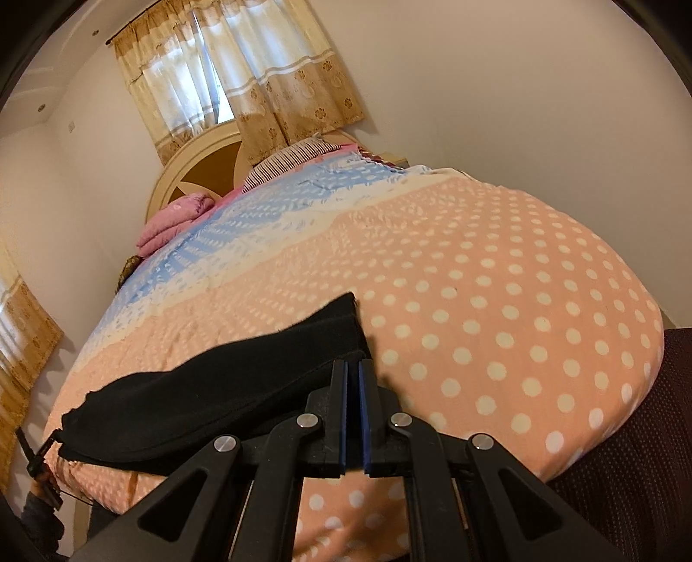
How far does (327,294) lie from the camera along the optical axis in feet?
0.800

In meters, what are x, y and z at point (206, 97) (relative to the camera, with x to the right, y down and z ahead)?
(-1.016, -1.433, 1.291)

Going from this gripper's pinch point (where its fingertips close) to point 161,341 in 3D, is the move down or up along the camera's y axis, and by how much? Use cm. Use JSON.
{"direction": "down", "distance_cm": 4.4}

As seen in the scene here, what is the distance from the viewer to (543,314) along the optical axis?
125 mm

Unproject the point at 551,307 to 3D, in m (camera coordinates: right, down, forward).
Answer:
(0.122, 0.006, 0.126)

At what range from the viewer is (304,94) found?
1407 millimetres

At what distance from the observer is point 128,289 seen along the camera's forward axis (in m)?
1.028

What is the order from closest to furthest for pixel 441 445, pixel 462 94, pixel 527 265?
1. pixel 441 445
2. pixel 527 265
3. pixel 462 94

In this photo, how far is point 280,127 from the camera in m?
1.504

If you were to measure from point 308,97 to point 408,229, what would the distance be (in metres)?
1.769

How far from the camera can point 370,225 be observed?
338mm

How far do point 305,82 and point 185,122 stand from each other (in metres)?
0.936

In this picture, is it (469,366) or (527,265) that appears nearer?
(469,366)

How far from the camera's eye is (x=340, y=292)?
0.767 ft

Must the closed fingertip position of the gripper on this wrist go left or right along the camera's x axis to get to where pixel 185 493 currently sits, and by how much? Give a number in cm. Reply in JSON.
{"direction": "left", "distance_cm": 4.4}

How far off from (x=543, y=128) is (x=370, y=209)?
1.032 meters

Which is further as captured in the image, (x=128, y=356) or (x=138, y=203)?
(x=138, y=203)

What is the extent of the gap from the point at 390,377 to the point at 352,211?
348 mm

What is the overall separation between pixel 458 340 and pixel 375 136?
6.514 feet

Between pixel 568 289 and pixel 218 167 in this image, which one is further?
pixel 218 167

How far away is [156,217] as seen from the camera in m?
1.396

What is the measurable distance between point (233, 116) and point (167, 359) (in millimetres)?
1788

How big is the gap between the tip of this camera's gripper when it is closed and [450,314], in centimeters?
7.2

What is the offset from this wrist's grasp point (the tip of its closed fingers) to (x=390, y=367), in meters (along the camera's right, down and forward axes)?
(0.024, 0.004, 0.022)

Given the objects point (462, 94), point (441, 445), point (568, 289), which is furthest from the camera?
point (462, 94)

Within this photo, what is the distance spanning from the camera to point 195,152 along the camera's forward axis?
1498mm

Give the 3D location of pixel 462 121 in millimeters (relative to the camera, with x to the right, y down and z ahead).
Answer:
(718, -1101, 1283)
